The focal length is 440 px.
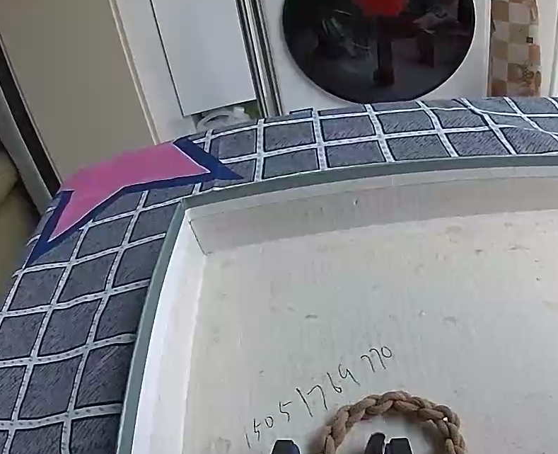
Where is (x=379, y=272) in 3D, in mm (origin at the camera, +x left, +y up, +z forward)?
(-45, -20, 194)

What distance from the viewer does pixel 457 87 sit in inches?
45.05

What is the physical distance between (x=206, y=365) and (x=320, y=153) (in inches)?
6.92

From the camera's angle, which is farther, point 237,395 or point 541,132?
point 541,132

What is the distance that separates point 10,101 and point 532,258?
1.006 meters

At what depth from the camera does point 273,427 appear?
5.63 inches

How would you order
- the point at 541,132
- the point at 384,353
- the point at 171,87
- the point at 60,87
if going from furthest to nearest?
the point at 171,87, the point at 60,87, the point at 541,132, the point at 384,353

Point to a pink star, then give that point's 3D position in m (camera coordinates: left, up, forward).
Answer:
(126, 182), at (0.122, 0.041, 0.338)

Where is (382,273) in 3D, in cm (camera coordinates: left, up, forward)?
(-4.7, -2.0, 19.2)

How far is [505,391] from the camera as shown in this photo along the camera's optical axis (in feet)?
0.433

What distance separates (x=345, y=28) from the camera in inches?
41.06

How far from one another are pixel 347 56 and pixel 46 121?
73.9 cm

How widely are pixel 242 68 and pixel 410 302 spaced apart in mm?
1081

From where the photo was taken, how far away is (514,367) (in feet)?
0.455

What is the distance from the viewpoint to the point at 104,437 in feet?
0.509

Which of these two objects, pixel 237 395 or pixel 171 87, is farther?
pixel 171 87

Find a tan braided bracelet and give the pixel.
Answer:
[396, 405]

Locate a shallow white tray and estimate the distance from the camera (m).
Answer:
(167, 309), 0.172 m

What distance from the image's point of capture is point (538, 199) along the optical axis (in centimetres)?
20.6

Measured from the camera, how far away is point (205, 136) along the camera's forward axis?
357mm
